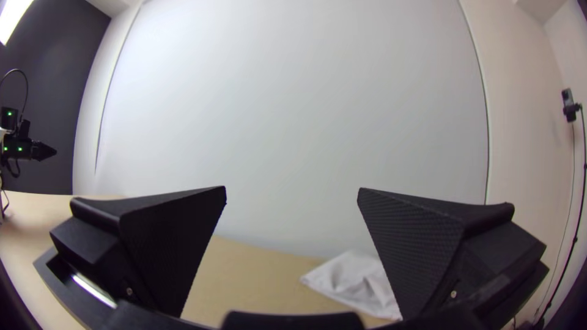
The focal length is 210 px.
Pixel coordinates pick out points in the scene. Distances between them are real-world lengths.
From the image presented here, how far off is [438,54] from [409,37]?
0.126 m

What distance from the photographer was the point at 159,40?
0.830 m

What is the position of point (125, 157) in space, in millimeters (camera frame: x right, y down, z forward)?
(-781, 86, 748)

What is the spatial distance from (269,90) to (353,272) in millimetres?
569

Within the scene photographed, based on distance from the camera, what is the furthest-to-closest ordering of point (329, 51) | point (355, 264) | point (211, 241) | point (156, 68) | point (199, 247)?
point (156, 68) → point (329, 51) → point (211, 241) → point (355, 264) → point (199, 247)

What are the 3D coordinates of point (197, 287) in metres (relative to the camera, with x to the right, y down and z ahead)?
(-0.177, 0.275, 0.288)

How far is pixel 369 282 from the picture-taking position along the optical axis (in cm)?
33.5

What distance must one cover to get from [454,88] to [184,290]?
809mm

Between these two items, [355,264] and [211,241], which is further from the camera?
[211,241]

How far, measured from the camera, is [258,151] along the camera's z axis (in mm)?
633

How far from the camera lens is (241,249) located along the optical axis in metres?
0.524

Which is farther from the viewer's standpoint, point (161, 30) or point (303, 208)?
point (161, 30)

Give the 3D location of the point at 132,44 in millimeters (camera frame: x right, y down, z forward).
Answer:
(-965, -576, 893)

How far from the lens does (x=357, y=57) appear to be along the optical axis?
62.6 centimetres

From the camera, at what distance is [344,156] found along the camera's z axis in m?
0.586

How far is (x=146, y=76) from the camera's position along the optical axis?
801 mm

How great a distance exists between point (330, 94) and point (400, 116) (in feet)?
0.739

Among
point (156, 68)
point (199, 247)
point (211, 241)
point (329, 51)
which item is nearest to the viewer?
point (199, 247)

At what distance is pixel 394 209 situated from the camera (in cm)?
7.0

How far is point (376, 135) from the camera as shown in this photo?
1.898 ft

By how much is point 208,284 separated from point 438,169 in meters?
0.673

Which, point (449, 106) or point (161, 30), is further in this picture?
point (161, 30)

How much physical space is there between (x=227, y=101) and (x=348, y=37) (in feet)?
1.532
